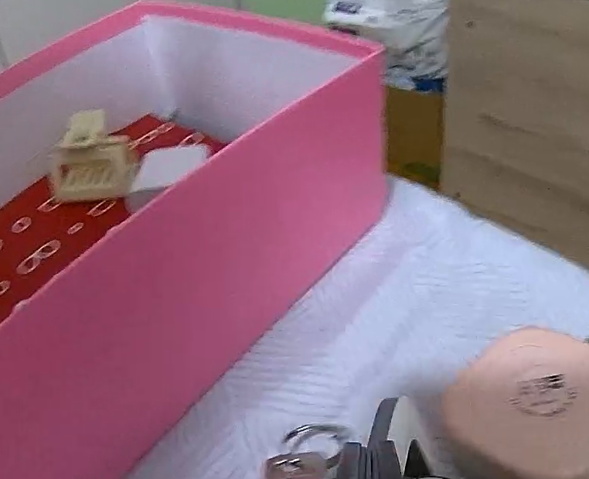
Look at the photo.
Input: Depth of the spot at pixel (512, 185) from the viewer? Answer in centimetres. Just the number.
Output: 119.3
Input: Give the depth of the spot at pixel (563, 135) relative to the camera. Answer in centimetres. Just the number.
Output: 104.0
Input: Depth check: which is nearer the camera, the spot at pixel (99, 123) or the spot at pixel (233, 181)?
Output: spot at pixel (233, 181)
